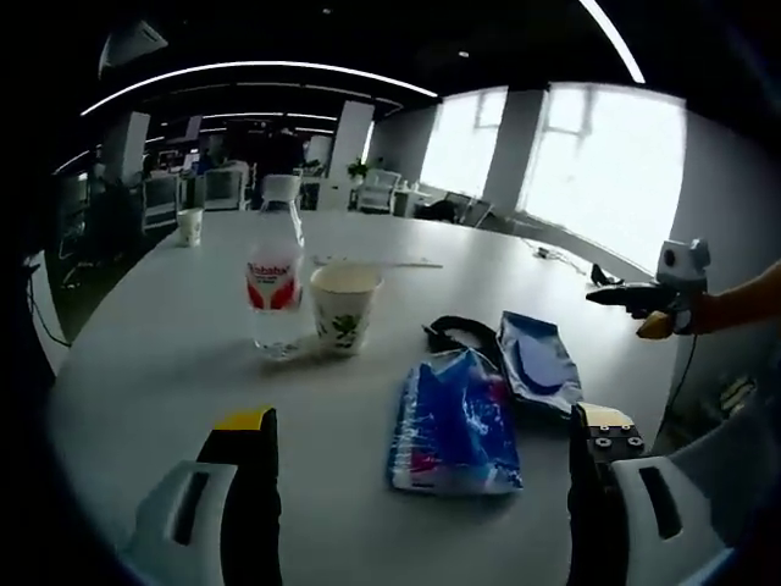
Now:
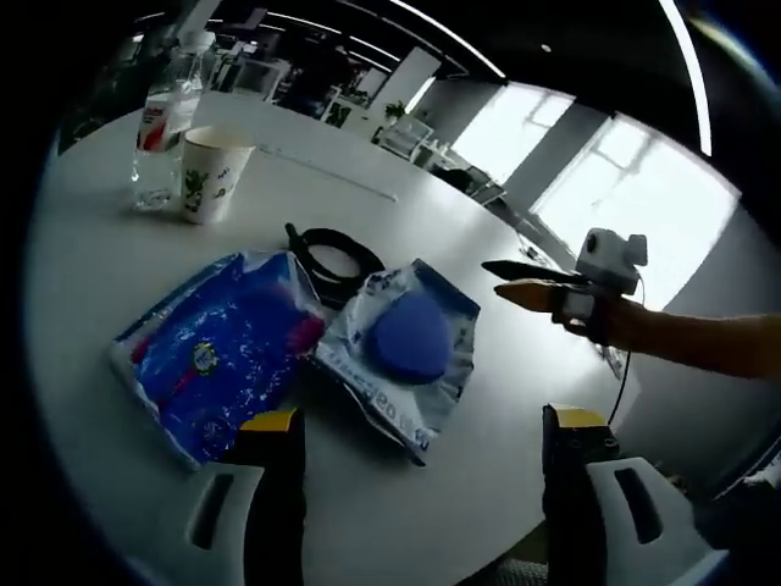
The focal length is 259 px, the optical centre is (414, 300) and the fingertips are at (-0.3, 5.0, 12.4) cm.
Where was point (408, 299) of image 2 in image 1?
[521, 342]
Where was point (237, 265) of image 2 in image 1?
[424, 373]
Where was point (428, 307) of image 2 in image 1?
[532, 341]
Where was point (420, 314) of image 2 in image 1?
[533, 348]
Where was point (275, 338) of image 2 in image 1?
[486, 405]
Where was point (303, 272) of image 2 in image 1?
[482, 357]
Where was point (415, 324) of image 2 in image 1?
[536, 356]
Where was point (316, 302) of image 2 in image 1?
[495, 371]
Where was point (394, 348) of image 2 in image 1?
[539, 376]
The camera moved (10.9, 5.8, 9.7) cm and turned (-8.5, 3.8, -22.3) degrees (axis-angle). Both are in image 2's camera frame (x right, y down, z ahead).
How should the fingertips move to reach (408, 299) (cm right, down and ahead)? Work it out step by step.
Match in image 1: (521, 342)
Lens distortion: too large to triangulate
Depth by eye ≈ 25.3 cm
Right of the camera = (x - centre x) * depth / focal length = (408 - 414) * 25.3 / 259 = -0.6 cm
Down from the camera = (y - centre y) * depth / focal length = (299 - 300) * 25.3 / 259 = -0.1 cm
From the fingertips = (right, down, depth) - fingertips = (-0.6, -0.1, 25.3) - (-0.3, 5.0, 12.4) = (-0.3, -5.1, 12.9) cm
Between the fingers? no
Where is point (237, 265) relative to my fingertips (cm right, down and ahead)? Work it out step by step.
Match in image 1: (424, 373)
Lens distortion: too large to triangulate
Depth by eye ≈ 15.9 cm
Right of the camera ≈ -13.2 cm
Down from the camera ≈ -2.6 cm
From the fingertips = (right, down, depth) - fingertips = (-13.2, -2.6, 15.9) - (-0.3, 5.0, 12.4) = (-12.9, -7.6, 3.5) cm
Between the fingers? no
